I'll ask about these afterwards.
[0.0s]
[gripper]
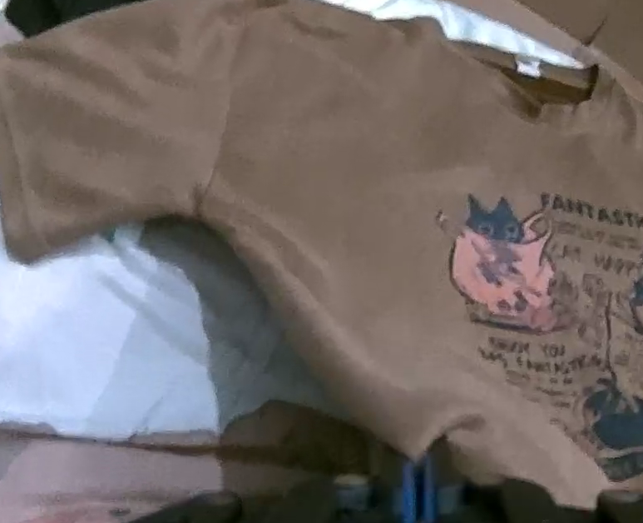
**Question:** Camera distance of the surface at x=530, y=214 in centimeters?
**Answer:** 43.2 cm.

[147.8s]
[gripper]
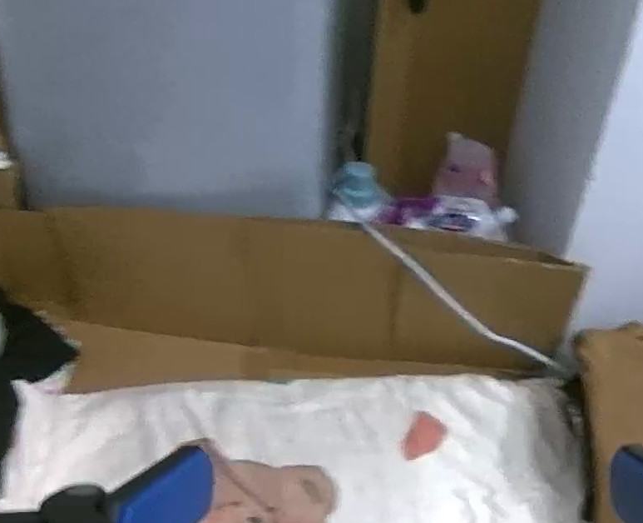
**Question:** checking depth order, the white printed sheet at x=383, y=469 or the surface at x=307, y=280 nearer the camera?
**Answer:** The white printed sheet at x=383, y=469.

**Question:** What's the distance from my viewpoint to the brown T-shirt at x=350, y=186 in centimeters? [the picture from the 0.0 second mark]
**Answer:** 40.4 cm.

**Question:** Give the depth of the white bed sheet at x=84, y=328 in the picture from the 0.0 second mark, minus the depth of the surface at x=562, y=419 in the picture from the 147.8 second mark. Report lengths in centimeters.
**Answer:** -44.0 cm.

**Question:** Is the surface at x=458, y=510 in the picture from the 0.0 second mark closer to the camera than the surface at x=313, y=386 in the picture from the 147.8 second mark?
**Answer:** Yes.

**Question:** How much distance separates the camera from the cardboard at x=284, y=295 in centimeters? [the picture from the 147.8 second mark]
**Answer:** 86.9 cm.

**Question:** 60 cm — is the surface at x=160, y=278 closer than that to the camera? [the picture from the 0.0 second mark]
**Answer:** Yes.

